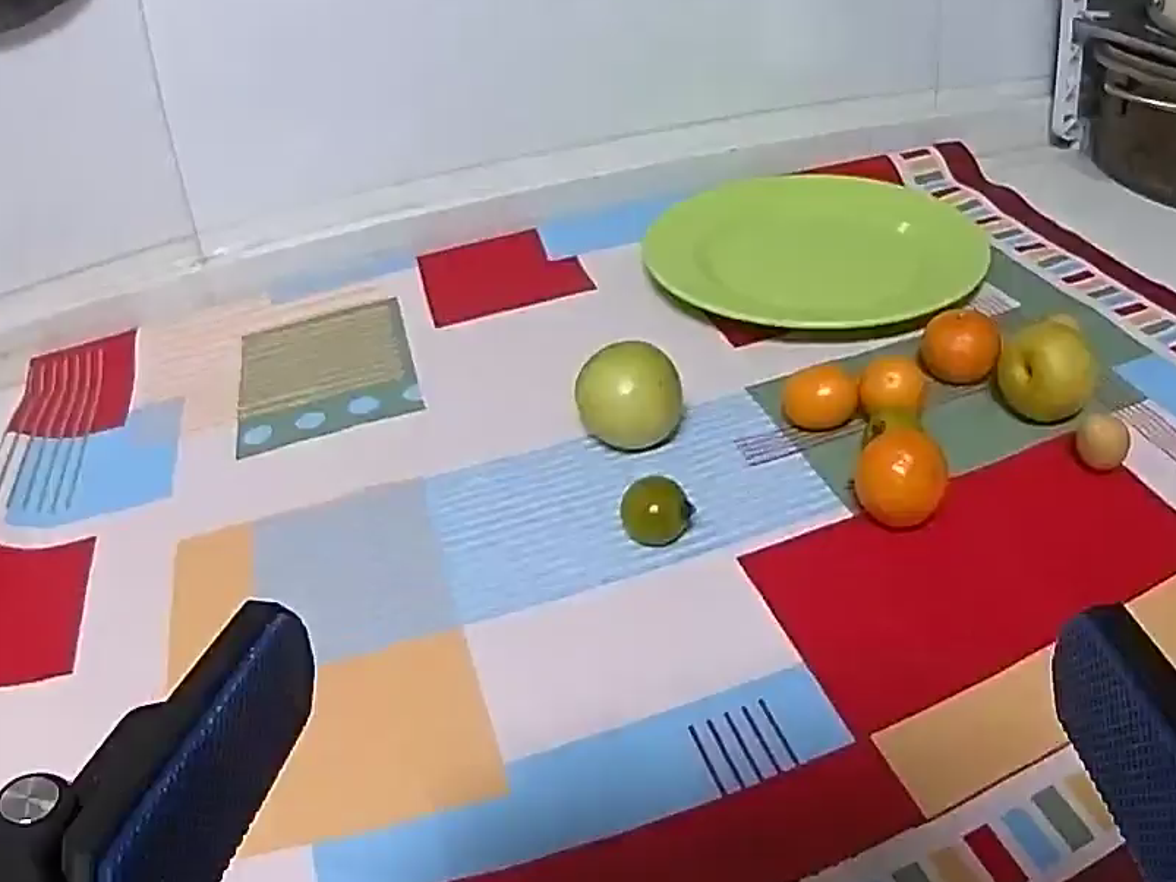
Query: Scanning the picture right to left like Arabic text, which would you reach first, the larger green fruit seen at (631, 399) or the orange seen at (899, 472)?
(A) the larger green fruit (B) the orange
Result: (B) the orange
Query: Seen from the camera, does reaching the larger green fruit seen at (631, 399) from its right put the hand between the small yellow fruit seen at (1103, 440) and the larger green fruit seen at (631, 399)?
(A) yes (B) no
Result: (A) yes
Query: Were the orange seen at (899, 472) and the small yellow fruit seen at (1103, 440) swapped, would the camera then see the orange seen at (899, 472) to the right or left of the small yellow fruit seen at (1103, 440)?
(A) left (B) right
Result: (B) right
